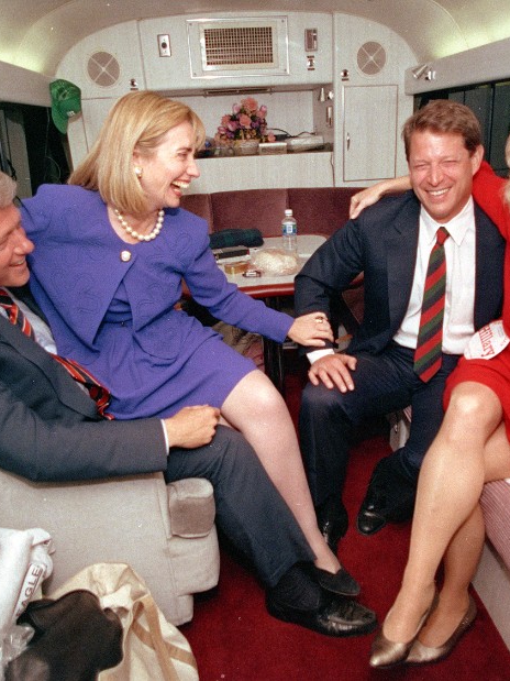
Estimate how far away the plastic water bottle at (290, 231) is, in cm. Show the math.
Endpoints: (289, 208), (289, 254)
Actual size ≈ 33.0 cm
Size in the image = 254 - 208 = 46 px
Focal length ≈ 560 px
Depth = focal length * actual size / size in the image = 560 * 33.0 / 46 = 401.7 cm
